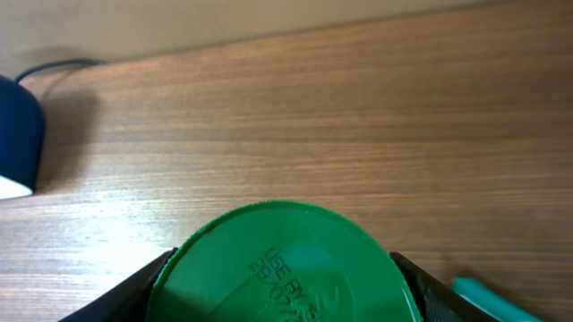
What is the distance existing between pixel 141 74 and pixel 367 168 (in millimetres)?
264

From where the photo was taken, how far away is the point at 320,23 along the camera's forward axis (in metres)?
0.298

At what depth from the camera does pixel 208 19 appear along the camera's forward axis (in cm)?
29.2

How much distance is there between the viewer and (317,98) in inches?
10.81

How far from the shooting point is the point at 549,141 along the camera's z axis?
0.226 metres

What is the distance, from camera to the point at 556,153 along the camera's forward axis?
0.222 metres

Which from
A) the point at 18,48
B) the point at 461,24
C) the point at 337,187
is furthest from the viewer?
the point at 18,48

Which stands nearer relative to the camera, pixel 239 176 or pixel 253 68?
pixel 239 176

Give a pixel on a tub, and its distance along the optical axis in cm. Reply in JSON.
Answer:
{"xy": [282, 267], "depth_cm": 7.3}

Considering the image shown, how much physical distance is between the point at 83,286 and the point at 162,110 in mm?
181

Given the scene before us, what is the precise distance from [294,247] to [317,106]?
0.697 feet

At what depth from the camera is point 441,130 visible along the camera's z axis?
0.244 meters

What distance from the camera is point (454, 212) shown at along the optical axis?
22.3 centimetres

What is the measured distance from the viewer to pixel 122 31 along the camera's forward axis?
303 millimetres

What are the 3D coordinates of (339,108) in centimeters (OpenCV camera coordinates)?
(5.2, -4.7, 26.7)

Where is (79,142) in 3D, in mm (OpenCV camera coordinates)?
(-221, -19, 311)

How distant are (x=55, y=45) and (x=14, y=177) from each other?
15.0cm

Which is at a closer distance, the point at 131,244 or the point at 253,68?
the point at 131,244
